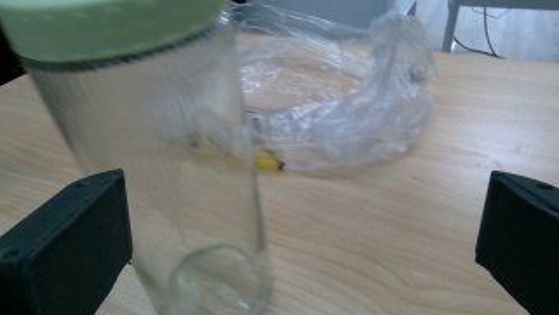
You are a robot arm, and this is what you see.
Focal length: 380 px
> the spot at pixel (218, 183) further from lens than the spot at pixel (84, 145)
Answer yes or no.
Yes.
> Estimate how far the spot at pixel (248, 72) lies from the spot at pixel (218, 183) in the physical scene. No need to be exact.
36 centimeters.
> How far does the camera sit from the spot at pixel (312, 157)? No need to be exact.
34 centimeters.
